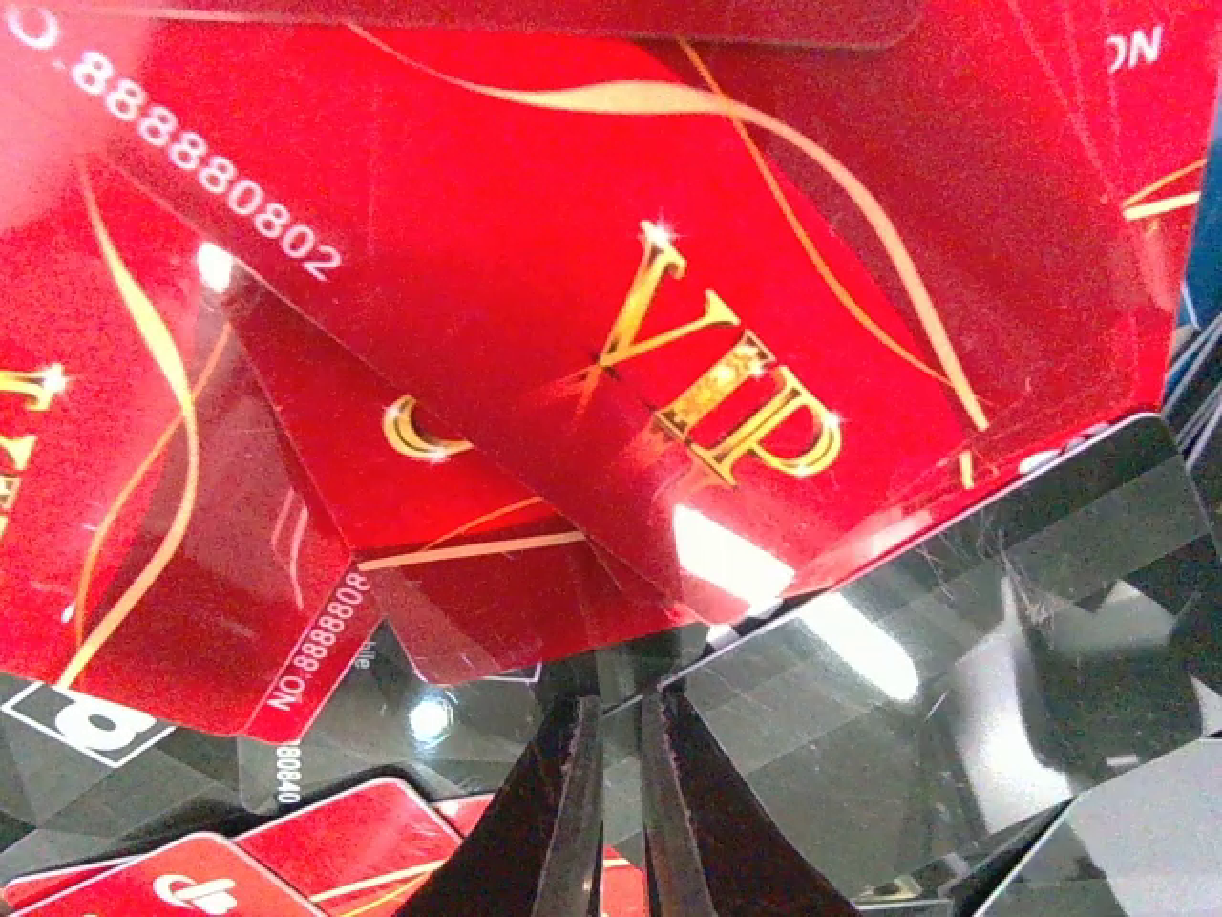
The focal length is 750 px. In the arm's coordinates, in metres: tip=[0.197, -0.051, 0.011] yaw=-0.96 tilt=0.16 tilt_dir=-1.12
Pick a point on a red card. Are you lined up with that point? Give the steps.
Red card: pixel (201, 874)
Going straight down, the gripper lands at: (623, 737)
Offset right in the image ≈ -0.056 m
Offset up in the image ≈ -0.017 m
Image right, in the arm's axes = (cos(yaw), sin(yaw)) = (cos(-0.96), sin(-0.96)) = (0.574, -0.819)
Image up, in the arm's axes = (-sin(yaw), cos(yaw)) = (0.819, 0.574)
Move = offset right × image right + offset up × image up = -0.056 × (0.574, -0.819) + (-0.017) × (0.819, 0.574) = (-0.046, 0.036) m
Goal = tip + move = (0.197, -0.051) + (-0.046, 0.036) = (0.151, -0.015) m
Length of the move = √((-0.046)² + 0.036²) = 0.058 m
Lined up (within 0.02 m)? 0.058 ≥ 0.02, so no
